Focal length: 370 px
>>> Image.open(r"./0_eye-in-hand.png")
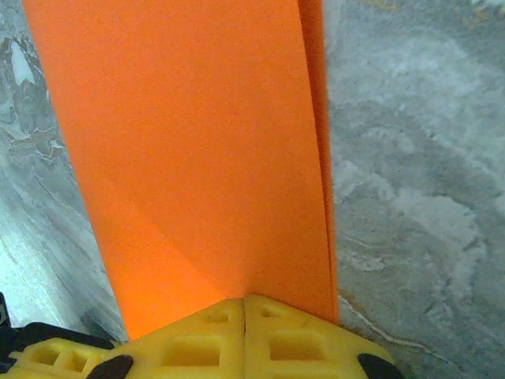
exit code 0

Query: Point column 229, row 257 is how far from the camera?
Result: Around 93mm.
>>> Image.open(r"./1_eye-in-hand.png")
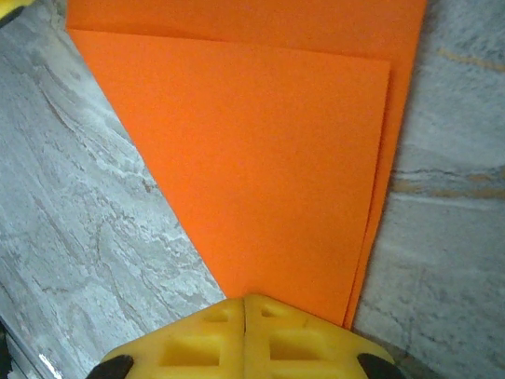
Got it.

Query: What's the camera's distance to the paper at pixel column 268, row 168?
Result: It's about 77mm away.
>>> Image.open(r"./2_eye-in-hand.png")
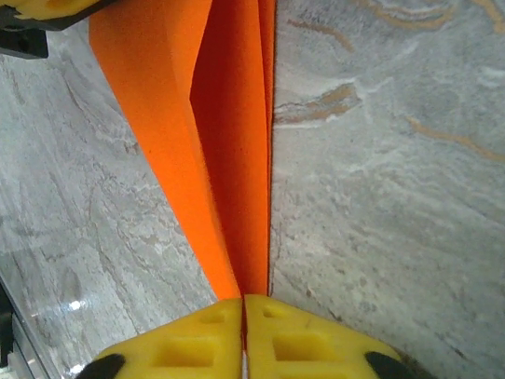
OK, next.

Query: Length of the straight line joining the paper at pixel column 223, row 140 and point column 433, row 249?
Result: My estimate is 55mm.
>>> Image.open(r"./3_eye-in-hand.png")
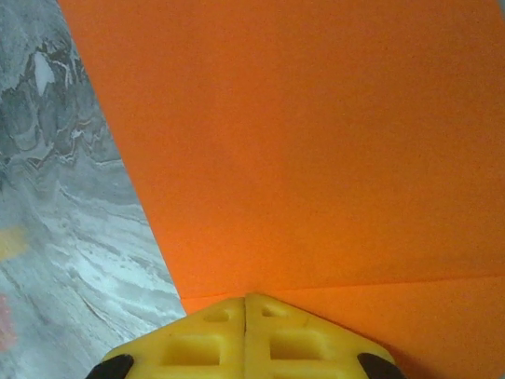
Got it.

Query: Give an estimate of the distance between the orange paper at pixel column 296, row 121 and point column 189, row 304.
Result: Approximately 72mm.
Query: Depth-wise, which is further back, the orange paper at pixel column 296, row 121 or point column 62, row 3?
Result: Point column 62, row 3, it's more distant.
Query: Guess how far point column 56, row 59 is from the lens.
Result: The depth is 144mm.
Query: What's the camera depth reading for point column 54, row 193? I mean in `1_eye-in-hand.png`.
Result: Estimated at 156mm.
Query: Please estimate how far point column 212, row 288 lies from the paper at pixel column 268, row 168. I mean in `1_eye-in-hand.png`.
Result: About 45mm.
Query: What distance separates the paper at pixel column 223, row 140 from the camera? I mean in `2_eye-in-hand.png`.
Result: 96mm.
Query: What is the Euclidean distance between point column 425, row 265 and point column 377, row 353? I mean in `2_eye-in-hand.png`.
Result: About 18mm, straight-line.
